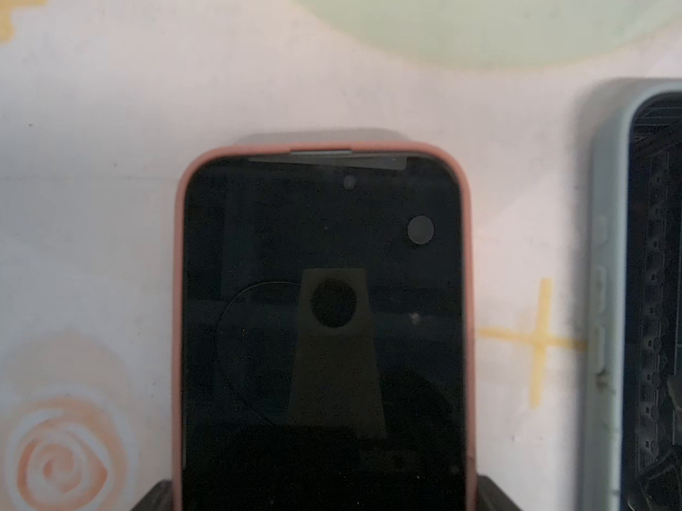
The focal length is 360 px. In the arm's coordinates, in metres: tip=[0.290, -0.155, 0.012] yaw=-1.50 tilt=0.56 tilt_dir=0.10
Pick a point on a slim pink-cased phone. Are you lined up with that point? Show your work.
Slim pink-cased phone: pixel (363, 146)
Where the gripper would land: (321, 482)
Error right in the image ≈ 0.012 m
Error up in the image ≈ 0.081 m
Image right, in the arm's axes = (cos(yaw), sin(yaw)) = (cos(-1.50), sin(-1.50)) = (0.071, -0.997)
Image up, in the arm's axes = (-sin(yaw), cos(yaw)) = (0.997, 0.071)
Move = error right * image right + error up * image up = 0.012 * (0.071, -0.997) + 0.081 * (0.997, 0.071) = (0.082, -0.006) m
Target = tip + move = (0.290, -0.155) + (0.082, -0.006) = (0.372, -0.161) m
Distance to move = sqrt(0.082^2 + (-0.006)^2) = 0.082 m
Lined up (within 0.02 m)? 0.082 >= 0.02, so no
